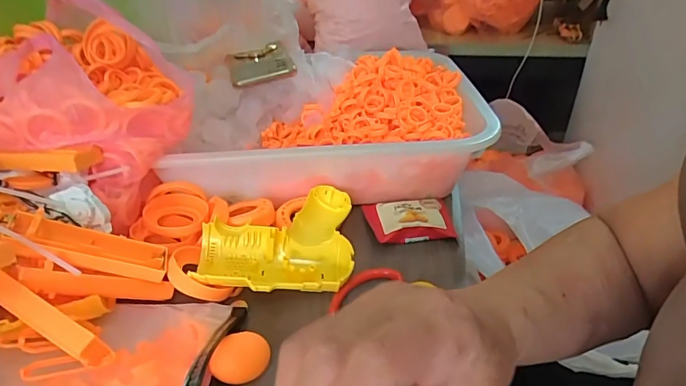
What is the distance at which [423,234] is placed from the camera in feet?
1.42

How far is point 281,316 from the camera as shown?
372 millimetres

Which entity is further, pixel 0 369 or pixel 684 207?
pixel 0 369

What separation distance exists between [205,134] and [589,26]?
0.79 meters

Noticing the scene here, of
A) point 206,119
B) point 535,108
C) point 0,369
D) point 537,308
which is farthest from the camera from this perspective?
point 535,108

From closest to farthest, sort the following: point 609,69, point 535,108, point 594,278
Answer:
point 594,278, point 609,69, point 535,108

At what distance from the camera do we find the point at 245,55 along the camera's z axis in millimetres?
581

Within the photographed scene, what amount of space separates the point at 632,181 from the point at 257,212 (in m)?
0.58

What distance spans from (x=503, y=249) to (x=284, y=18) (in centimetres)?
51.8

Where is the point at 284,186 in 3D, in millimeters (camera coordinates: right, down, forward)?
(-60, -6, 459)

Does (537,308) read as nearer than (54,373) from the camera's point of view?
Yes

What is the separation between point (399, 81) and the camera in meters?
0.53

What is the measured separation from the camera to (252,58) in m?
0.58

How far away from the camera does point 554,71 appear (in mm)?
1148

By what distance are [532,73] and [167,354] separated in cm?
105.5

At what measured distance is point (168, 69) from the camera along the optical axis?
0.49m

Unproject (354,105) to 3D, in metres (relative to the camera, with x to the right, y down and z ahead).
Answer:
(0.014, -0.105, 0.541)

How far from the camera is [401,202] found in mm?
466

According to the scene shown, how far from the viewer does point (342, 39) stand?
2.661 feet

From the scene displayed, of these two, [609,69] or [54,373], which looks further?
[609,69]

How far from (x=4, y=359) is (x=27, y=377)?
44 millimetres

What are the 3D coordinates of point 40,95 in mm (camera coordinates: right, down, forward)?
(-245, -79, 365)

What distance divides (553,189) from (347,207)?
1.755 feet
